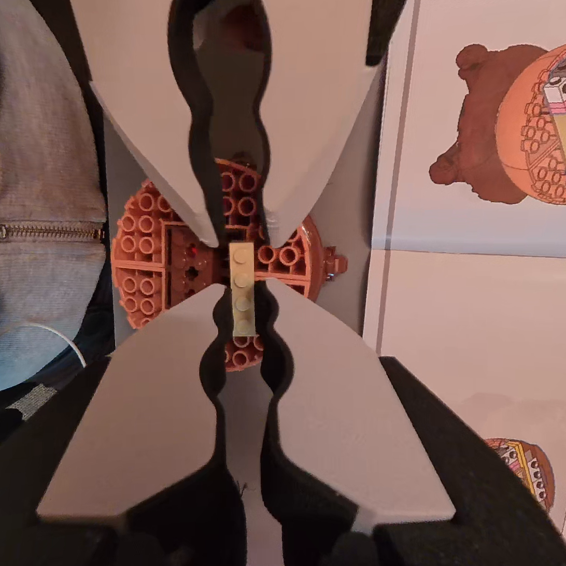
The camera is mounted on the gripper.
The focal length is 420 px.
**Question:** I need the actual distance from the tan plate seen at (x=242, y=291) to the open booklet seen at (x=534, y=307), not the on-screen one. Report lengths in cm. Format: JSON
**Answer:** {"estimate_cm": 12.6}

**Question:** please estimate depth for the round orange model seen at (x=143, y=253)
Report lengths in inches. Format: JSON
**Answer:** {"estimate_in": 6.6}

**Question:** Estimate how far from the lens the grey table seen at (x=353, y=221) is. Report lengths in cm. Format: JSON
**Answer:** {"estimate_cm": 19.6}

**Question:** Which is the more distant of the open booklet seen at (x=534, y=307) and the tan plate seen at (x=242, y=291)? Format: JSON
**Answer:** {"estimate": "open booklet"}

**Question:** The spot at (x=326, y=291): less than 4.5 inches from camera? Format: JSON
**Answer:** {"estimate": false}

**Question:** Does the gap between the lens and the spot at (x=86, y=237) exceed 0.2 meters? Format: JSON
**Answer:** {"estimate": true}

